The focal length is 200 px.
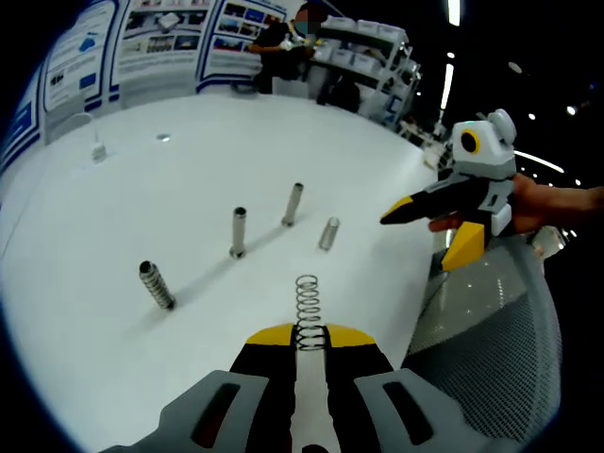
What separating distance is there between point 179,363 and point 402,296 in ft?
0.81

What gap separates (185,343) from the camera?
0.398 feet

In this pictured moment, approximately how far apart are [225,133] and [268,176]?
22.0cm

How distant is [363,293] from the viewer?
8.24 inches

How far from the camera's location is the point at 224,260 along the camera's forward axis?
19.1 centimetres

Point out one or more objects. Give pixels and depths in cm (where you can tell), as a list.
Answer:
- counter (114,209)
- loose spring (329,233): 25.1 cm

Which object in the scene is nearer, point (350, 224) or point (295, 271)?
point (295, 271)

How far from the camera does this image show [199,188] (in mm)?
257

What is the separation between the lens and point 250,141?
0.42 m

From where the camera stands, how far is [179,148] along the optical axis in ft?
1.06

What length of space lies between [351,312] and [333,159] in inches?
14.95

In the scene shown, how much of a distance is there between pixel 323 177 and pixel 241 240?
244 mm

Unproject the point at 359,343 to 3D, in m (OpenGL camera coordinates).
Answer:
(0.025, -0.051, -0.079)

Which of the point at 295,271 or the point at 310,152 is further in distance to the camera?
the point at 310,152

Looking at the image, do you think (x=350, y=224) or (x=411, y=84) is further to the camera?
(x=411, y=84)

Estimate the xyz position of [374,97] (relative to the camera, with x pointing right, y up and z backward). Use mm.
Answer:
(810, 1575, -1877)

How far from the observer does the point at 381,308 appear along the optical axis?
0.20 metres

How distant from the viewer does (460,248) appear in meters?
0.11
